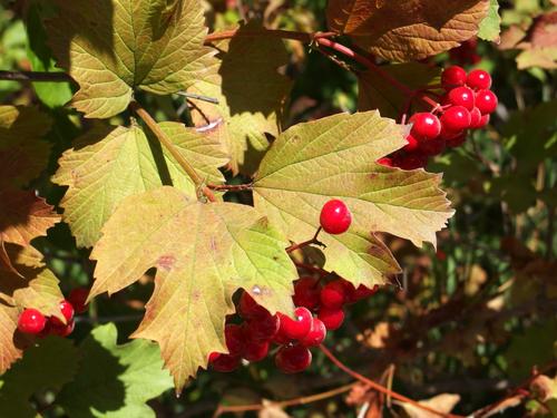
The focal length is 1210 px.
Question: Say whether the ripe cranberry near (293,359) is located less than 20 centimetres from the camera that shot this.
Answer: No.

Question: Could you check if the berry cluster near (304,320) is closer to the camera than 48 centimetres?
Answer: Yes.

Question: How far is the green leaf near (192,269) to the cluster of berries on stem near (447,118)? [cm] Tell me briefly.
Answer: Approximately 8.0 centimetres.

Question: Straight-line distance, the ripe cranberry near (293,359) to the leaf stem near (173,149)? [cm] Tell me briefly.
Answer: roughly 6.7 centimetres

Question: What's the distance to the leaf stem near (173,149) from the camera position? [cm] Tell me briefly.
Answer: It's about 32.5 centimetres away.

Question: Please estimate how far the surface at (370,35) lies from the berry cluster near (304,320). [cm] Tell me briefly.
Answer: Just about 8.3 centimetres.

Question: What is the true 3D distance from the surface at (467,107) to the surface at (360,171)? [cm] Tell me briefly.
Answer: It comes to 3.7 centimetres.

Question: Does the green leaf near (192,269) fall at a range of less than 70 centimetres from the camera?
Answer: Yes.

